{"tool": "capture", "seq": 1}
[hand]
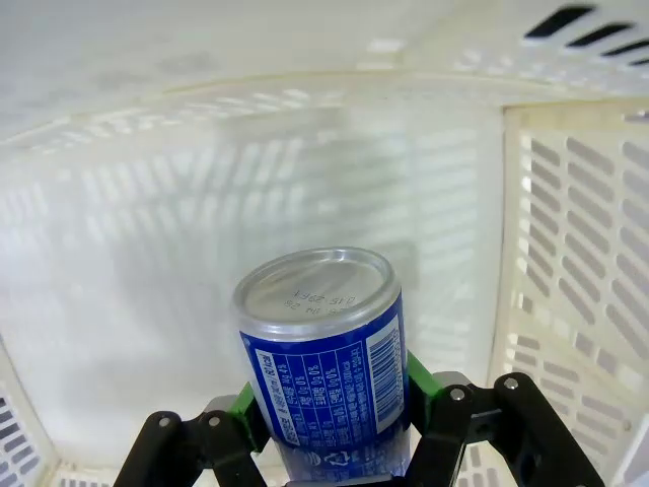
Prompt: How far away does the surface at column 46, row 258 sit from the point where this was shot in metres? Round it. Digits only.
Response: 0.18

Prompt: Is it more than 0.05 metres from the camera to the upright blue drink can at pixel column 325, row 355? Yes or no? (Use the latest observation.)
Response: Yes

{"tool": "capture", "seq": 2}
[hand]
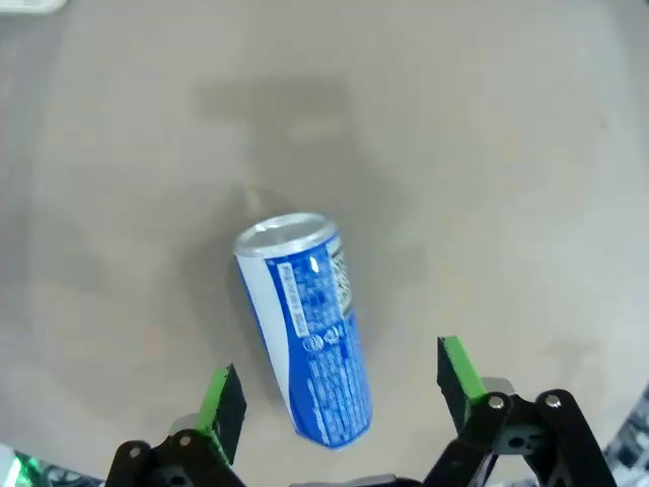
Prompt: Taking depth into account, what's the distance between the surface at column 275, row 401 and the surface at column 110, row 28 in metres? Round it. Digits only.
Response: 0.26

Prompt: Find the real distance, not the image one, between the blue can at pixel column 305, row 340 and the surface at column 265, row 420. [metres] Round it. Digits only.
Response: 0.11

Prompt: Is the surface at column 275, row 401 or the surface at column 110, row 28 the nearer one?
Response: surface at column 110, row 28

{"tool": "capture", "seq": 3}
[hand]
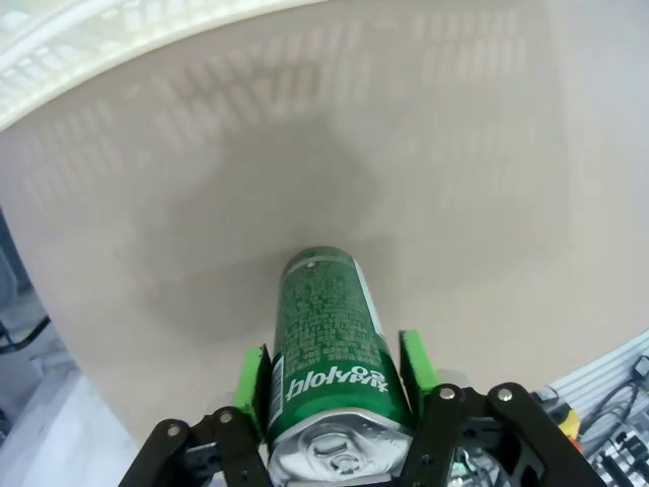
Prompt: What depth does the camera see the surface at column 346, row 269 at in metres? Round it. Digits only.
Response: 0.19

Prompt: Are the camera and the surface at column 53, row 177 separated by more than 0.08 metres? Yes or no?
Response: Yes

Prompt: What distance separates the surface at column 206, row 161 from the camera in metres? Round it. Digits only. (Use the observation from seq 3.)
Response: 0.20

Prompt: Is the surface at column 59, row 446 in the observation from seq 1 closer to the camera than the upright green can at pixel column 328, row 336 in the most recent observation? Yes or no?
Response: No

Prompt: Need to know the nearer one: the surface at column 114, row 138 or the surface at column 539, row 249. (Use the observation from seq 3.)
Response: surface at column 114, row 138

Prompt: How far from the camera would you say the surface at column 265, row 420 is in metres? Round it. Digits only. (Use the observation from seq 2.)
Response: 0.25

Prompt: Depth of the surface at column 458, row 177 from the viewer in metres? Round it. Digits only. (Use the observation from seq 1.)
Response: 0.20

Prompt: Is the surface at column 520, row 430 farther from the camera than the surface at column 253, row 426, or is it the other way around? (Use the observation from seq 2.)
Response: surface at column 253, row 426

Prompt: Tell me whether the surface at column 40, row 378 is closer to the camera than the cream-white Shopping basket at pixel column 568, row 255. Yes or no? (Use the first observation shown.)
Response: No

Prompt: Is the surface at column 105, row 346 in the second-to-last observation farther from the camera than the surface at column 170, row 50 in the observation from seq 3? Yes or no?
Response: Yes

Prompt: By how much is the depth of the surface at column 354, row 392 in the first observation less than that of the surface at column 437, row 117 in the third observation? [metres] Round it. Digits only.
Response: 0.11

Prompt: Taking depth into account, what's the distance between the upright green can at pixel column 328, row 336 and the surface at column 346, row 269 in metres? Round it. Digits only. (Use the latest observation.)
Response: 0.05

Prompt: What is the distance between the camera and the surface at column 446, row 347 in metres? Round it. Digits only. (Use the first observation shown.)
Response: 0.23

